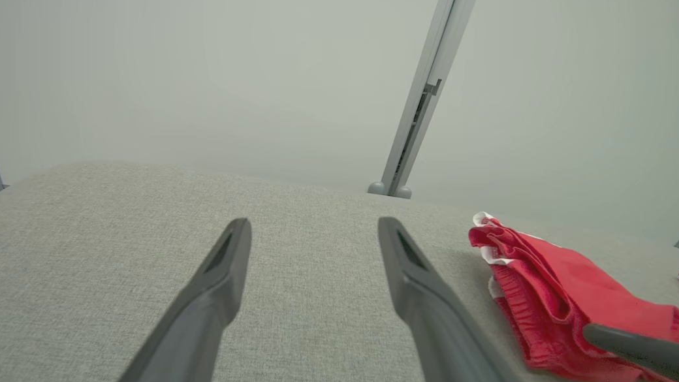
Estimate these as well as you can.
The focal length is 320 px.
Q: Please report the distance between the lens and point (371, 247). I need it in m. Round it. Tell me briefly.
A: About 0.33 m from the camera.
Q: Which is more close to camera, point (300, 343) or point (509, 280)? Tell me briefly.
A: Point (300, 343).
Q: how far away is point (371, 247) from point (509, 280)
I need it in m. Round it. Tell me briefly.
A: Approximately 0.13 m.
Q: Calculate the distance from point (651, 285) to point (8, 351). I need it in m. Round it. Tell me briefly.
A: Looks like 0.62 m.
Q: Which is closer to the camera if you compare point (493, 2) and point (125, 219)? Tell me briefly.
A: Should be point (125, 219).
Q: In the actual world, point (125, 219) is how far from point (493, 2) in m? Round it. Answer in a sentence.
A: The distance is about 0.77 m.
